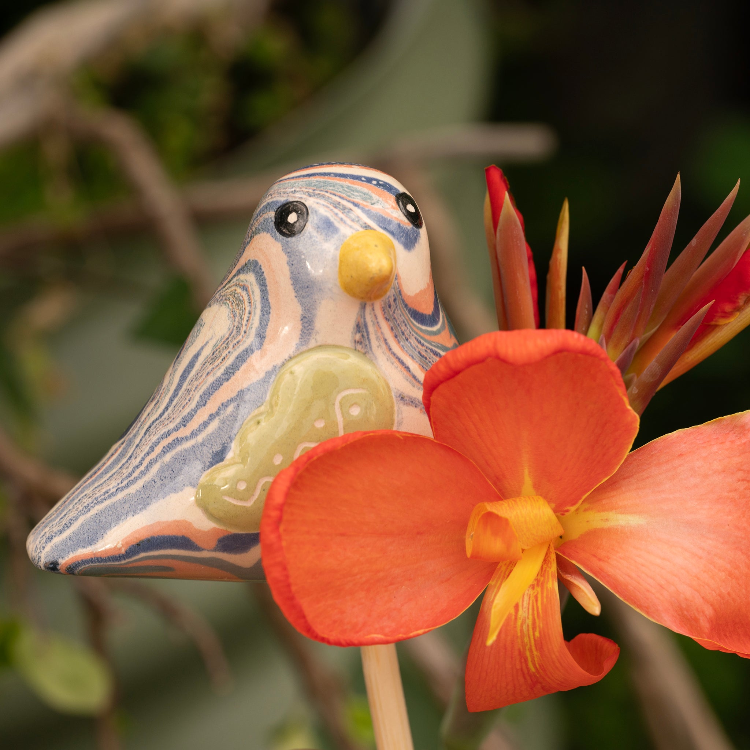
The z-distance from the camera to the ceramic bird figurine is 21.9 cm.
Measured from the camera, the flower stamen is 20.1 cm away.
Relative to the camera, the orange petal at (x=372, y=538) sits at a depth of 20.1 cm.
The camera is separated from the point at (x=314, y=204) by 22.4 cm.
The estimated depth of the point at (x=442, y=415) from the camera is 20.0 cm.
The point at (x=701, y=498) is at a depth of 20.3 cm.
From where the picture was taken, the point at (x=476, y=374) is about 19.1 cm away.
